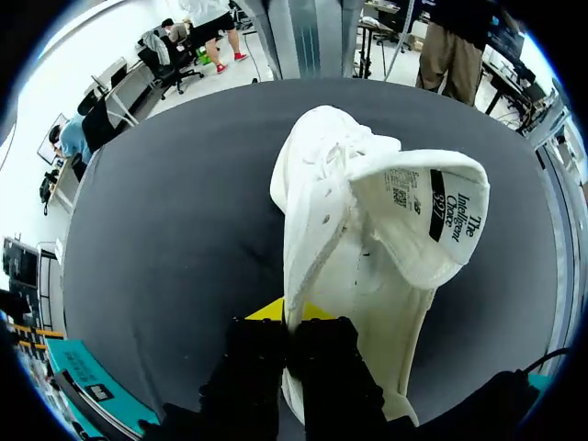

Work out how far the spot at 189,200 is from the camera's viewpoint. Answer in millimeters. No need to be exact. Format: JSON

{"estimate_mm": 248}

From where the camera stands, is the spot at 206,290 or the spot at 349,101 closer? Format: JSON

{"estimate": "spot at 206,290"}

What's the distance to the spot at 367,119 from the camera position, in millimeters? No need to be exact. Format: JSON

{"estimate_mm": 252}

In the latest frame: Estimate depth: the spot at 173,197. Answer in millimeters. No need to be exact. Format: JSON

{"estimate_mm": 256}

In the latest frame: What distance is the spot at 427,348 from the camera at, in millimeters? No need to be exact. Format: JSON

{"estimate_mm": 145}

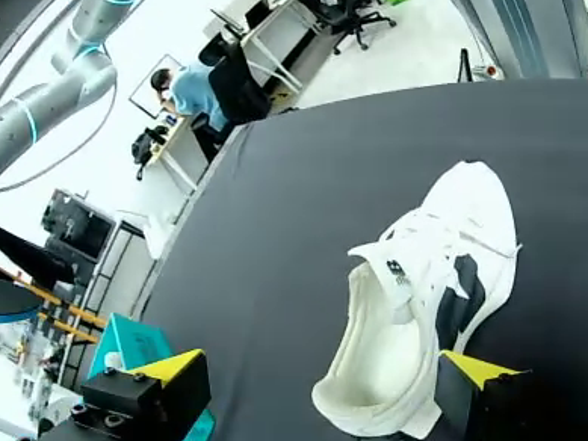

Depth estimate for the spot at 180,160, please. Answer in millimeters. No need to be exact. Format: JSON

{"estimate_mm": 3063}

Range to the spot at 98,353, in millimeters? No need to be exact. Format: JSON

{"estimate_mm": 625}

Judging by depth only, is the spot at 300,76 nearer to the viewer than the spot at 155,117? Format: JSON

{"estimate": false}

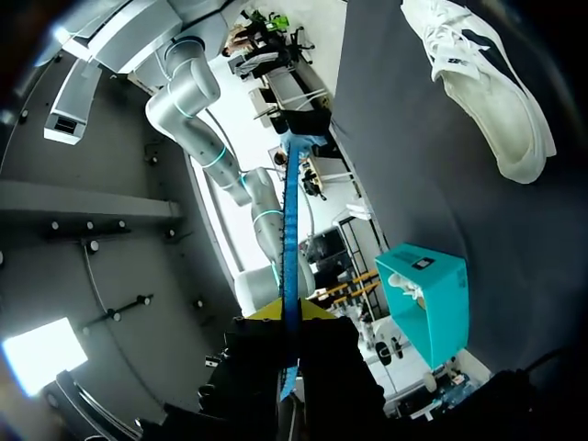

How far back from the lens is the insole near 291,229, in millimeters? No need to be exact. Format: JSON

{"estimate_mm": 79}

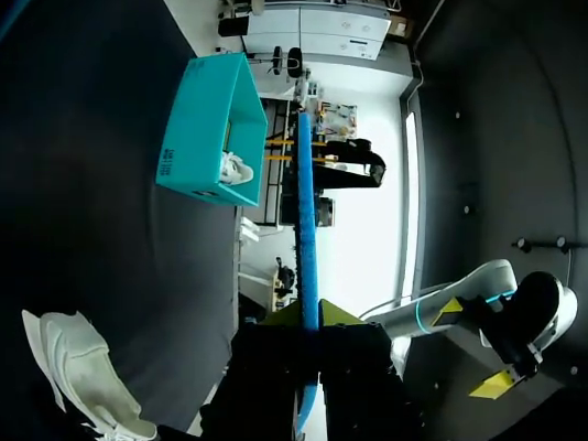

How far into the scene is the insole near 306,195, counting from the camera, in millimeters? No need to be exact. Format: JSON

{"estimate_mm": 79}

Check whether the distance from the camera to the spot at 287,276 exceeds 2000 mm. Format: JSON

{"estimate": true}

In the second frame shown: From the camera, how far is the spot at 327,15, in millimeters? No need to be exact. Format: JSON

{"estimate_mm": 2451}

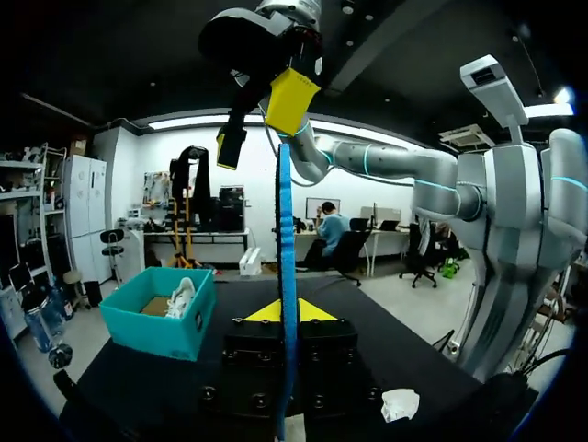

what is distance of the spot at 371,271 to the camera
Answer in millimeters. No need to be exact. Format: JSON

{"estimate_mm": 3042}

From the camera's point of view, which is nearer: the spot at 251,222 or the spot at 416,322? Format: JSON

{"estimate": "spot at 416,322"}

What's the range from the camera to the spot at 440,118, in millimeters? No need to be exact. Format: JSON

{"estimate_mm": 2821}

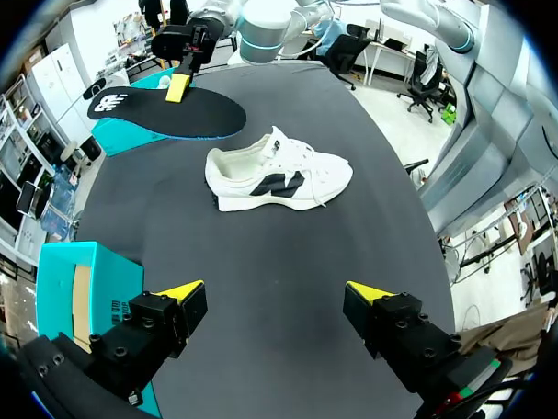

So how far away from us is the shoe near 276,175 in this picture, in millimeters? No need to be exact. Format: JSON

{"estimate_mm": 323}

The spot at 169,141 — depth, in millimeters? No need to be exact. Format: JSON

{"estimate_mm": 498}

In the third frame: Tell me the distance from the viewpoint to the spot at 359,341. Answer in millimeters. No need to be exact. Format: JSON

{"estimate_mm": 3051}

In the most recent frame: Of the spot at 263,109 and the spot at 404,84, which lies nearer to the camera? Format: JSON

{"estimate": "spot at 263,109"}

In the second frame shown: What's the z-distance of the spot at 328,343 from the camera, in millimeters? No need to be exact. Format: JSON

{"estimate_mm": 368}

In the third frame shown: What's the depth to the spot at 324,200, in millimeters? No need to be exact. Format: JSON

{"estimate_mm": 3187}

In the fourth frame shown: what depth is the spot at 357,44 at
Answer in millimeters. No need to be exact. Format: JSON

{"estimate_mm": 2365}

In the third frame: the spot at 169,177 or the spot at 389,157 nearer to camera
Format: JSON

{"estimate": "spot at 389,157"}

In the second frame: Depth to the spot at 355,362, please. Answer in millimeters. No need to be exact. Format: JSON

{"estimate_mm": 235}

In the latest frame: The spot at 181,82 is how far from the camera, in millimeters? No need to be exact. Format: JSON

{"estimate_mm": 194}

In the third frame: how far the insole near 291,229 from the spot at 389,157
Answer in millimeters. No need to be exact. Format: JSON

{"estimate_mm": 573}

